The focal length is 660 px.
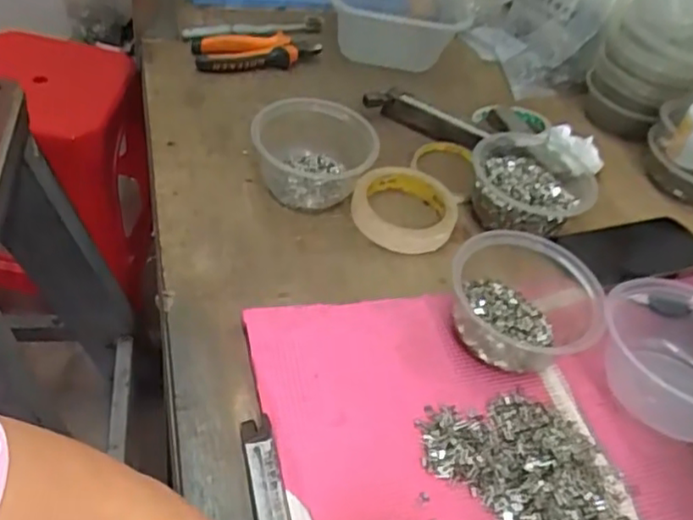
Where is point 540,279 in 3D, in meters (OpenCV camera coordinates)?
(0.162, 0.016, 0.560)

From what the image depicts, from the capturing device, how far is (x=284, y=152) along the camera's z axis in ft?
2.030

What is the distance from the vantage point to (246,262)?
55.4 centimetres

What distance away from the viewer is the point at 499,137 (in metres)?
0.638

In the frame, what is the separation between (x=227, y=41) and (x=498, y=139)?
324 millimetres

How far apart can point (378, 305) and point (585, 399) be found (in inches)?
6.82

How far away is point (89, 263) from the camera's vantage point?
909 mm

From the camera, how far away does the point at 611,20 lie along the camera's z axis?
0.751 meters

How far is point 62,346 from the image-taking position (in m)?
1.095

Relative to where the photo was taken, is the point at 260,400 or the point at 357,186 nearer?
the point at 260,400

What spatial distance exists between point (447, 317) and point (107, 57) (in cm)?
81.2

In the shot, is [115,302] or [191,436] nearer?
[191,436]

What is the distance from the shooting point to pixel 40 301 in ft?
3.747

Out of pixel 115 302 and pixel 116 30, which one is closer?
pixel 115 302

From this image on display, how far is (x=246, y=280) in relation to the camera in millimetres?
545

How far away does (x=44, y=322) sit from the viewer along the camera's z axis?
107.2 cm

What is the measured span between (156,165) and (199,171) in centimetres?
4.3

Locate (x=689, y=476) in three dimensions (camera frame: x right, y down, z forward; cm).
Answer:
(24.2, 15.3, 48.2)

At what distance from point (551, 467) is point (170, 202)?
0.372m

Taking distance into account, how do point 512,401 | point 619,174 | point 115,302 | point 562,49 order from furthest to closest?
point 115,302 > point 562,49 > point 619,174 > point 512,401

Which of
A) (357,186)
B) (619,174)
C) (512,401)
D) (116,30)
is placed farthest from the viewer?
(116,30)

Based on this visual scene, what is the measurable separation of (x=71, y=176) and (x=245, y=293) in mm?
681

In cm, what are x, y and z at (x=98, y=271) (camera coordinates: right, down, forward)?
(-36.1, 1.7, 93.8)
